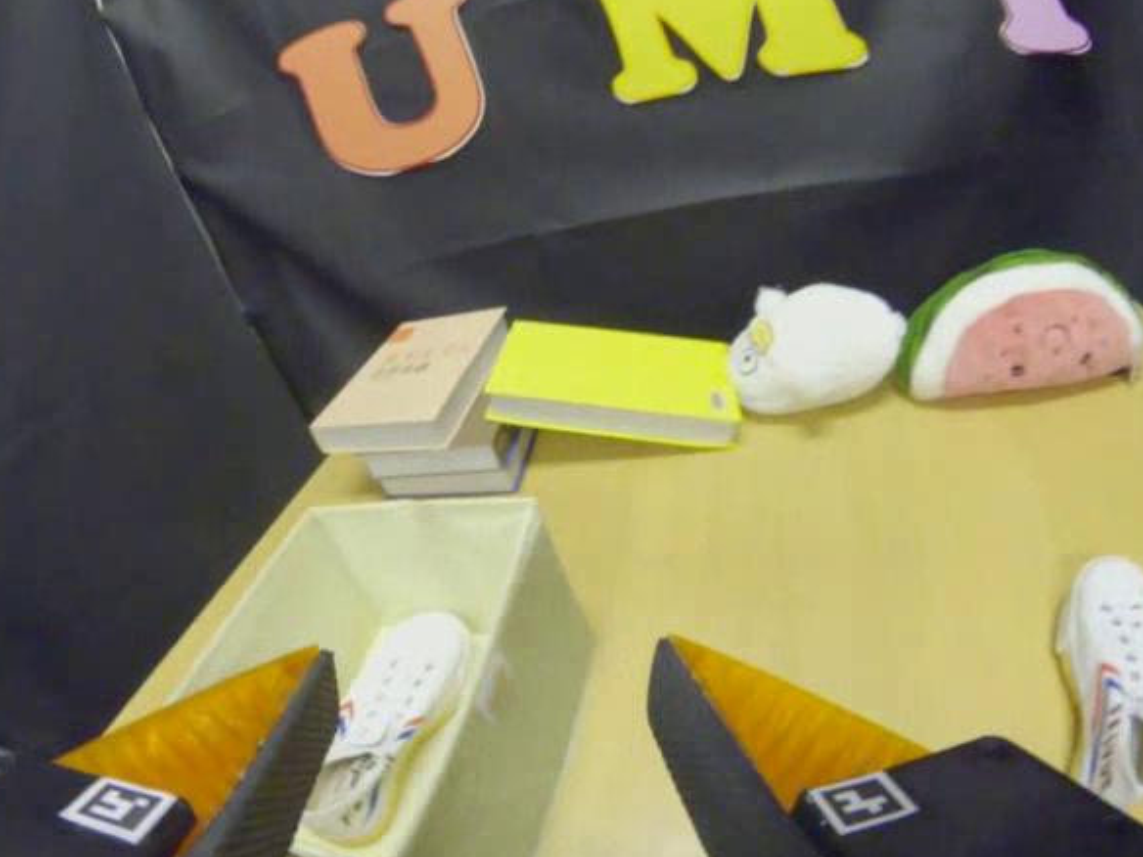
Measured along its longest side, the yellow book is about 26.7 cm.
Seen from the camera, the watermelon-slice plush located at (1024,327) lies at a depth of 44.5 cm.
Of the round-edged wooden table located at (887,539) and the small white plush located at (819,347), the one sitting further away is the small white plush.
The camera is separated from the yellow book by 65.5 cm.
